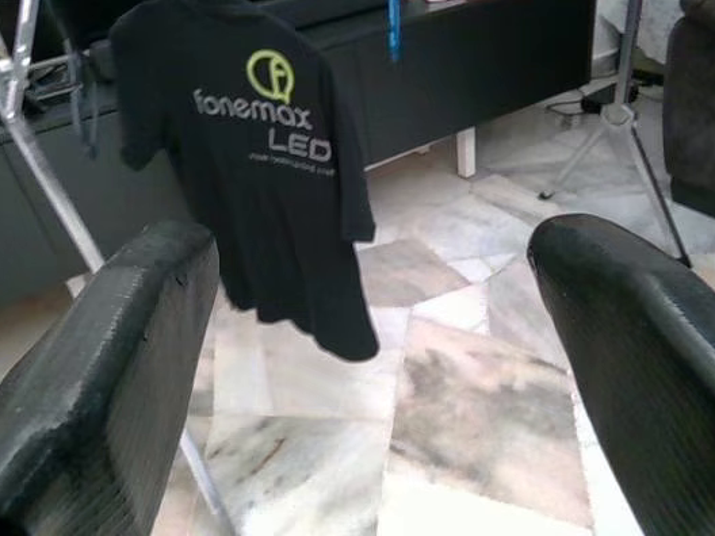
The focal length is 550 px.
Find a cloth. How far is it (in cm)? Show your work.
Location: (222, 85)
Edge pixels: (145, 3), (362, 292)
Size in pixels = √((362 - 145)² + (292 - 3)²) = 361 px
Real size ≈ 49.6 cm
Distance = focal length · real size / size in pixels = 550 · 49.6 / 361 = 75.6 cm
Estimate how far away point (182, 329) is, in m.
0.081
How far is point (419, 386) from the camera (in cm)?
102.9
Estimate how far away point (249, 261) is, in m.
0.889
